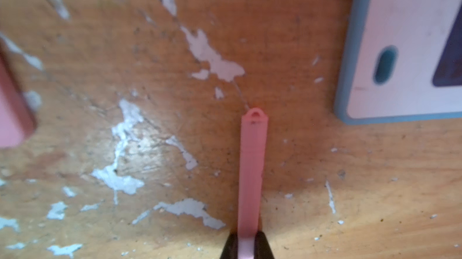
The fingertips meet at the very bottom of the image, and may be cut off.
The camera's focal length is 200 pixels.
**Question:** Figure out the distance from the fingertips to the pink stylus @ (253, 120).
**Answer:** 2.4 inches.

